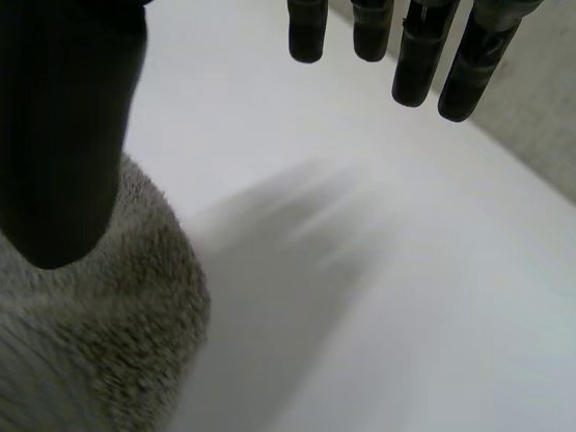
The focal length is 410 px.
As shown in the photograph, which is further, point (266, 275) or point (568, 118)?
point (568, 118)

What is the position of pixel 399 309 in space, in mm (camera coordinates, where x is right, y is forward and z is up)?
(87, 321, -73)

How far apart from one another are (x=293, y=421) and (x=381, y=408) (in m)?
0.063

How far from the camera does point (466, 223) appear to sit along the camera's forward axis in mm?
404

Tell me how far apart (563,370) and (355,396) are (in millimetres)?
191

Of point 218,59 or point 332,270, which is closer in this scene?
point 332,270

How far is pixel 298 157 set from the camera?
0.366 meters

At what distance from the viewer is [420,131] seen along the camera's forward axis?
46.7 cm

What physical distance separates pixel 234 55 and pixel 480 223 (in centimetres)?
29.9

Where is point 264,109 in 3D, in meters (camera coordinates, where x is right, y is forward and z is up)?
(-0.022, 0.380, 0.099)

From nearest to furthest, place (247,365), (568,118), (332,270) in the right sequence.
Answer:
(247,365), (332,270), (568,118)

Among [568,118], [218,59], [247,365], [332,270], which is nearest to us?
[247,365]

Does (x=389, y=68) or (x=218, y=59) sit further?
(x=389, y=68)

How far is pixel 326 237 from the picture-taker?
1.098 feet

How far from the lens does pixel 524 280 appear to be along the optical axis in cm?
38.4

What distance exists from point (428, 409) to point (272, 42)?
1.234 feet

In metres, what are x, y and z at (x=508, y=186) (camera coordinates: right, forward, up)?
(0.257, 0.473, 0.035)

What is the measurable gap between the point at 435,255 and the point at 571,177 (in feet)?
0.879

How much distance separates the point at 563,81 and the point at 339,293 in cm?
38.8

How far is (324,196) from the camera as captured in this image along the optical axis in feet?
1.168

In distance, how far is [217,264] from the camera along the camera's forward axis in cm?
29.0

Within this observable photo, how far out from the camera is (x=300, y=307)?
294 mm

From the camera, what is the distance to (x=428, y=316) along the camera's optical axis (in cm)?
32.6
